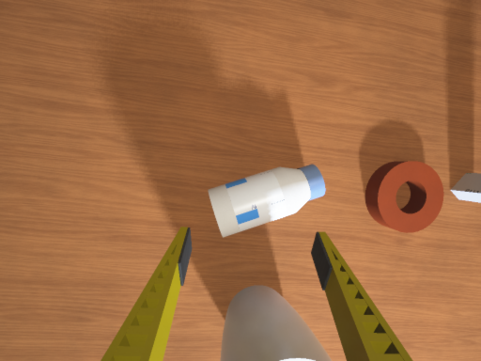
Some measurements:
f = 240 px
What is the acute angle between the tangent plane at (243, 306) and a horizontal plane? 82 deg
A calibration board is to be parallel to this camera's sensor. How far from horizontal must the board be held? 8 deg
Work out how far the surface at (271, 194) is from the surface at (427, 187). 16.0 cm
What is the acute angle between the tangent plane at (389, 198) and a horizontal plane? 0 deg
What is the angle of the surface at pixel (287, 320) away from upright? 3 deg
